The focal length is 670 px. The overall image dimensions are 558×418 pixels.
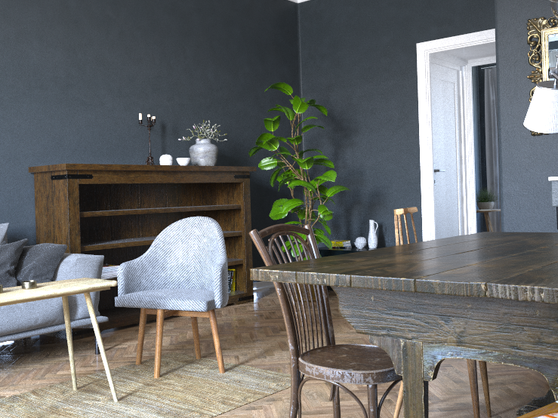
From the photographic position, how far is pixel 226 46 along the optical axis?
6.21 metres

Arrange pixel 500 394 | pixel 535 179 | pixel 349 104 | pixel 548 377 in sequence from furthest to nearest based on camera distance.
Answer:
pixel 349 104 > pixel 535 179 > pixel 500 394 > pixel 548 377

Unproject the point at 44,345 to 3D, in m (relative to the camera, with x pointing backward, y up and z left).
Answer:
(-4.24, -0.88, 1.50)

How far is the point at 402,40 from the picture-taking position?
6353 mm

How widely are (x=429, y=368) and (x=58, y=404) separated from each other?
6.47 ft

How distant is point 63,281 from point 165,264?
2.51 feet

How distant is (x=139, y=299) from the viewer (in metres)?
3.47

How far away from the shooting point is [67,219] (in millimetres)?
4367

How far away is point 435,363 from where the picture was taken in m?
1.66

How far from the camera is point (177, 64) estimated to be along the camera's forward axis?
5719mm

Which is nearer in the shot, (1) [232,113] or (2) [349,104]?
(1) [232,113]

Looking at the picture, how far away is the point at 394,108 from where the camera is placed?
6.43 metres

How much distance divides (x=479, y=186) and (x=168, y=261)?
8036 millimetres

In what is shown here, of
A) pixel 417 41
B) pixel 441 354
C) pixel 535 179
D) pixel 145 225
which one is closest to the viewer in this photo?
pixel 441 354

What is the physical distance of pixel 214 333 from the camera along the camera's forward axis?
3.48 metres

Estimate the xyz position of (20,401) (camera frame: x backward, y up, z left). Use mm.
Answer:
(-3063, -890, 1200)

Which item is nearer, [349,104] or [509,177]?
[509,177]

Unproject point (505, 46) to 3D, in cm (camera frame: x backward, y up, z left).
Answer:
(-463, 111, -154)

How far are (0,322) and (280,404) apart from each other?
154 centimetres

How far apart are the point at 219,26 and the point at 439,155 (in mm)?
2423

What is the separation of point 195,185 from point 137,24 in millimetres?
1427

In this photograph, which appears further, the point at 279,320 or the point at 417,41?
the point at 417,41

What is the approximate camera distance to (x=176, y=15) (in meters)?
5.71
